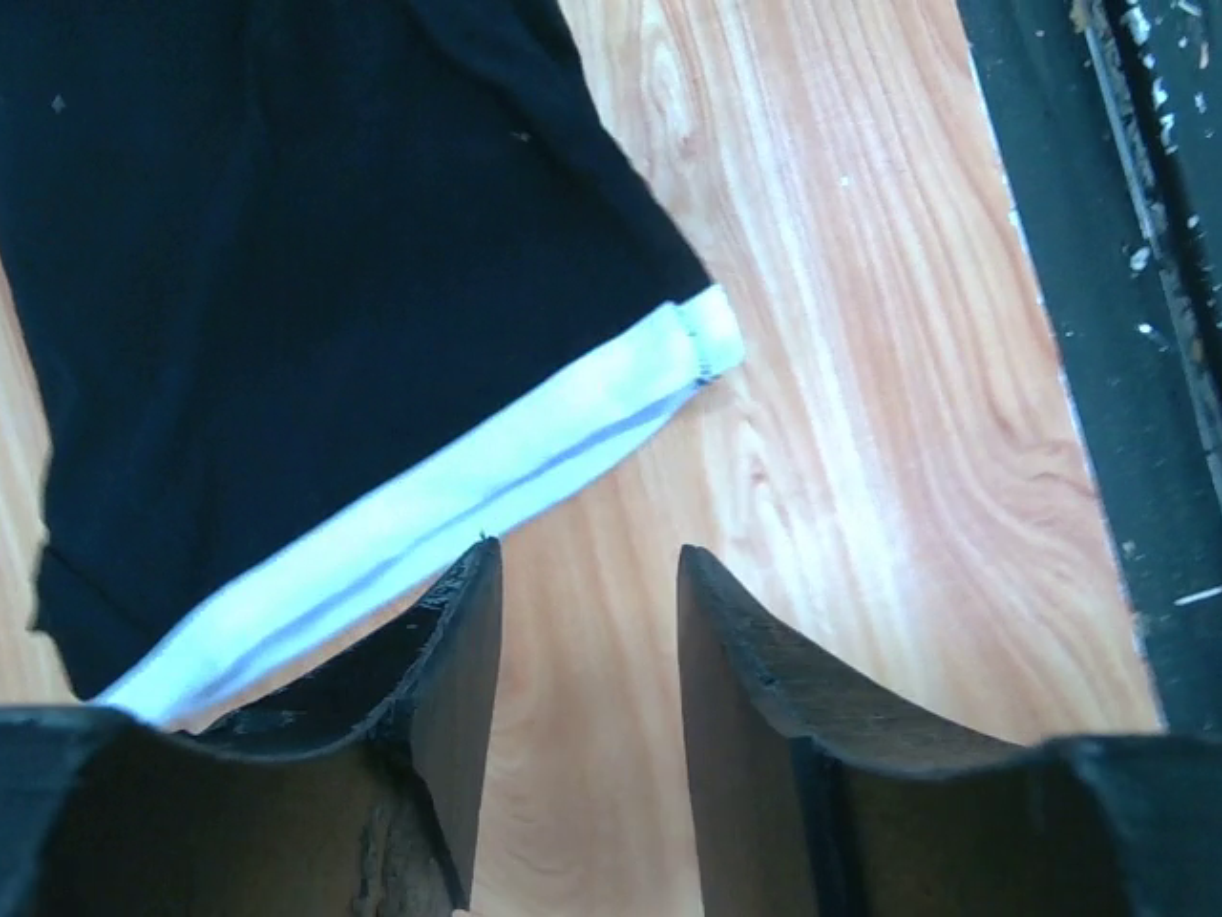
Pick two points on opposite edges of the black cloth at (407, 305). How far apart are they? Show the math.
Real span: about 19.3 cm
Edge pixels: (29, 348), (705, 272)
Span in pixels = sqrt((705 - 29)^2 + (348 - 272)^2) = 680 px
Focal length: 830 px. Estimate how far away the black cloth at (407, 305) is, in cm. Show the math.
Depth = focal length * real span / span in pixels = 830 * 19.3 / 680 = 23.6 cm
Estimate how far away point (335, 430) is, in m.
0.22
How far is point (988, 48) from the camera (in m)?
0.21
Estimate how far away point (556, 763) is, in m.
0.23
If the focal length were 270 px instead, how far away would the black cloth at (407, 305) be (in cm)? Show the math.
Depth = focal length * real span / span in pixels = 270 * 19.3 / 680 = 7.7 cm
